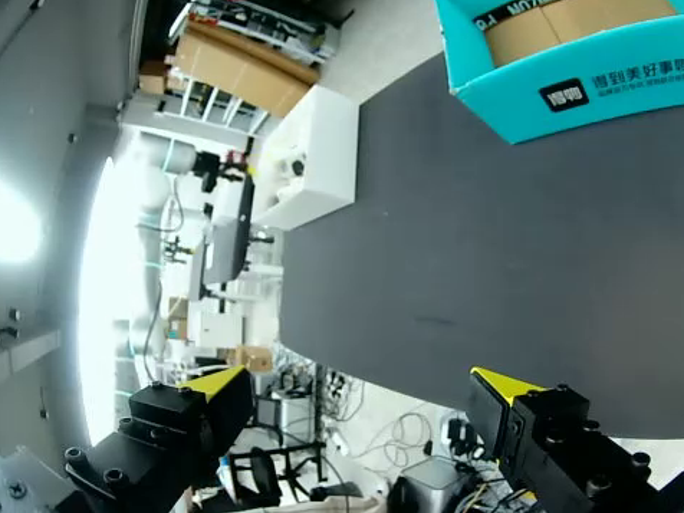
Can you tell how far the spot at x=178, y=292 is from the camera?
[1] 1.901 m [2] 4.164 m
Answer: [2] 4.164 m
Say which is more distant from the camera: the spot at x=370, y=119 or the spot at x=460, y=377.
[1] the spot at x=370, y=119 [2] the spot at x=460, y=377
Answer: [1] the spot at x=370, y=119
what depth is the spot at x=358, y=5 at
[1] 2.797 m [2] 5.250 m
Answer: [1] 2.797 m
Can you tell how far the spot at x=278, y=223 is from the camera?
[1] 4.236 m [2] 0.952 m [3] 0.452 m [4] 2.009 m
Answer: [2] 0.952 m
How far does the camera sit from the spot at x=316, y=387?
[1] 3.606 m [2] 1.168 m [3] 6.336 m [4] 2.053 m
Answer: [4] 2.053 m
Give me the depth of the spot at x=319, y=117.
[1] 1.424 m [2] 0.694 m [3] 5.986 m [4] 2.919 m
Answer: [2] 0.694 m
